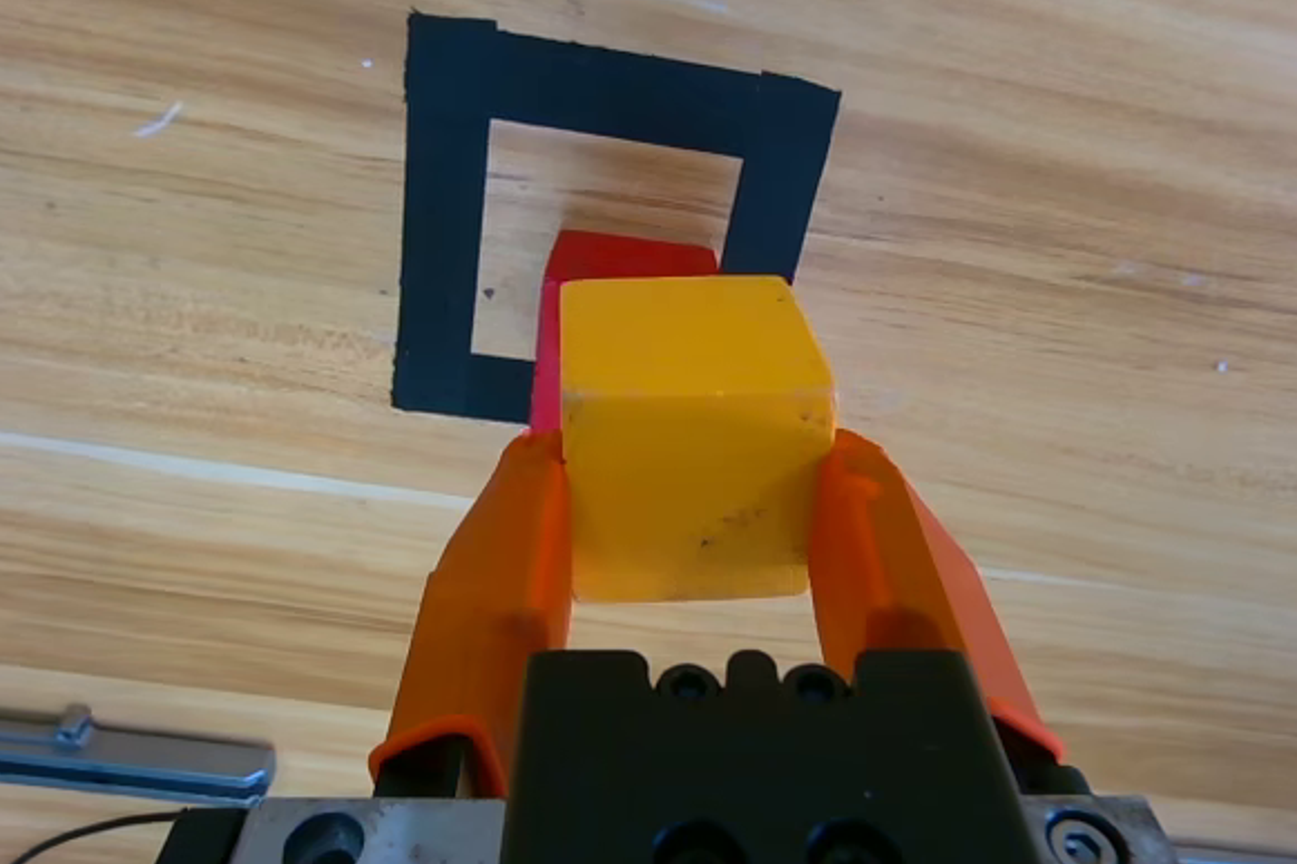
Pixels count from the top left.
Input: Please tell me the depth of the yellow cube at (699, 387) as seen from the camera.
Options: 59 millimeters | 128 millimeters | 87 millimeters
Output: 128 millimeters
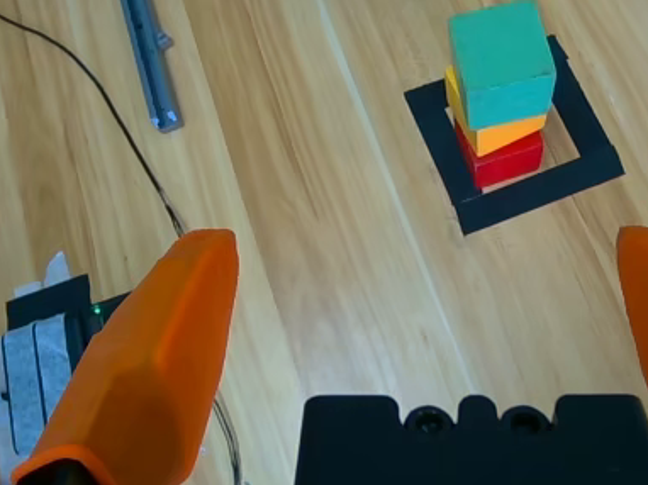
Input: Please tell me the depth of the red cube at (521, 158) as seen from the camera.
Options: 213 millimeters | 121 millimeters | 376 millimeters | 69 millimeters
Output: 376 millimeters
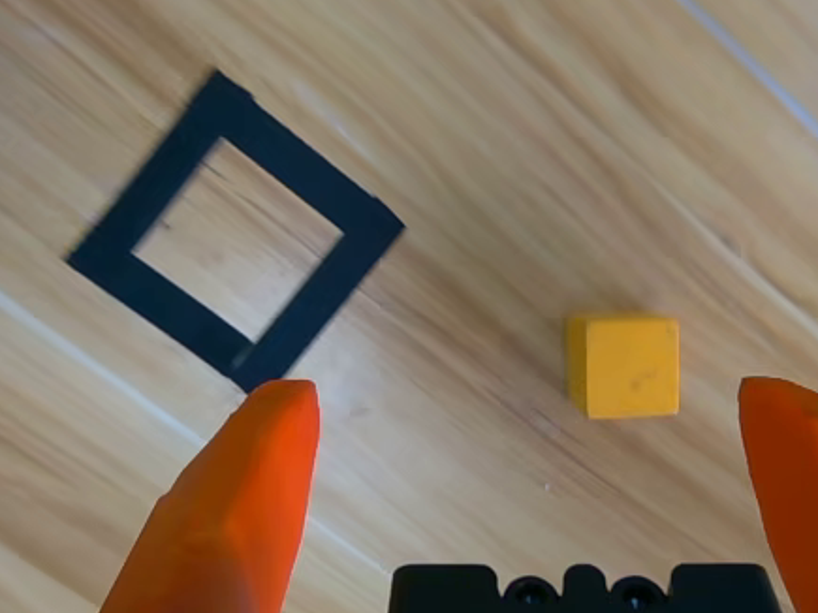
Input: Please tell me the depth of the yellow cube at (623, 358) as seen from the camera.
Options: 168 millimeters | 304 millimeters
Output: 304 millimeters
